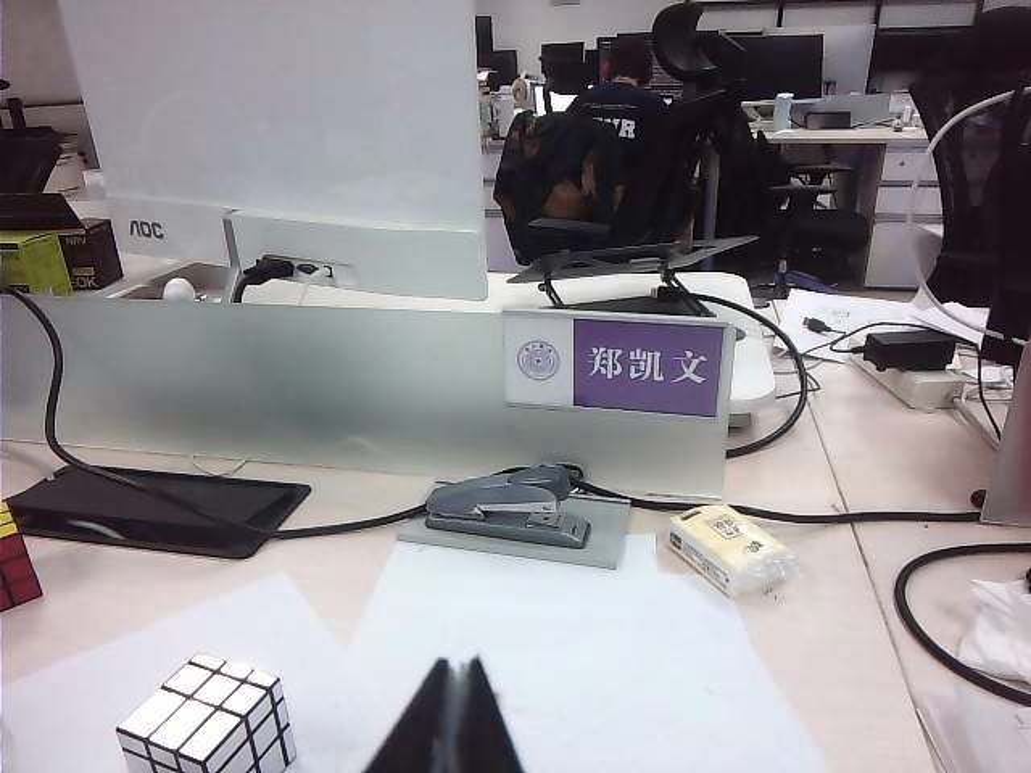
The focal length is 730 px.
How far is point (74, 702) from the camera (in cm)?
45.3
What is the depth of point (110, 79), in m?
0.840
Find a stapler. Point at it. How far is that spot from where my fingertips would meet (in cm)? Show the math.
Where the fingertips would meet: at (456, 669), depth ≈ 9.6 cm
Stapler: at (513, 506), depth ≈ 58.5 cm
Forward = object depth - fingertip depth = 58.5 - 9.6 = 48.9 cm
Right of the fingertips ≈ 0.0 cm
Down from the fingertips ≈ 6.1 cm
Straight-line distance = sqrt(forward^2 + right^2 + down^2) = sqrt(48.9^2 + 0.0^2 + 6.1^2) = 49.3 cm
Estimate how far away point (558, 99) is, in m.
3.279
